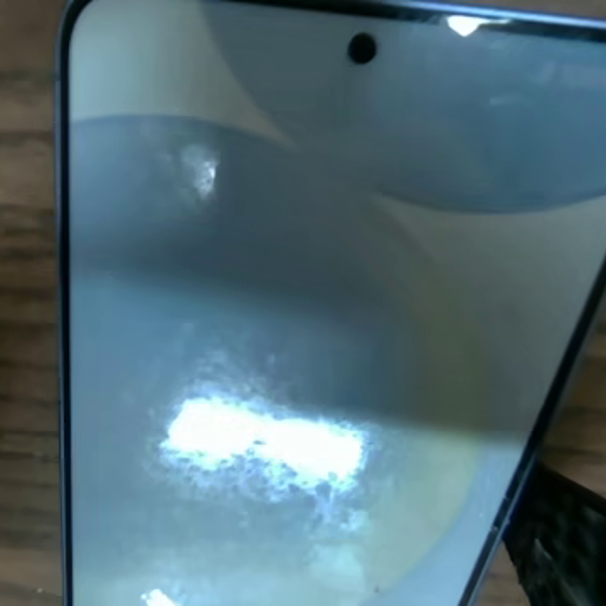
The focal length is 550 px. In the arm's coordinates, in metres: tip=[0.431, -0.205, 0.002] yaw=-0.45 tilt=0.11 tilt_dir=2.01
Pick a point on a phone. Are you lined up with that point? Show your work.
Phone: at (357, 170)
Where the gripper would land: (216, 497)
Gap right in the image ≈ 0.018 m
Gap up in the image ≈ 0.057 m
Image right, in the arm's axes = (cos(yaw), sin(yaw)) = (cos(-0.45), sin(-0.45)) = (0.900, -0.435)
Image up, in the arm's axes = (-sin(yaw), cos(yaw)) = (0.435, 0.900)
Move = gap right × image right + gap up × image up = 0.018 × (0.900, -0.435) + 0.057 × (0.435, 0.900) = (0.041, 0.043) m
Target = tip + move = (0.431, -0.205) + (0.041, 0.043) = (0.472, -0.162) m
Length of the move = √(0.041² + 0.043²) = 0.059 m
Lined up (within 0.02 m)? 0.059 ≥ 0.02, so no
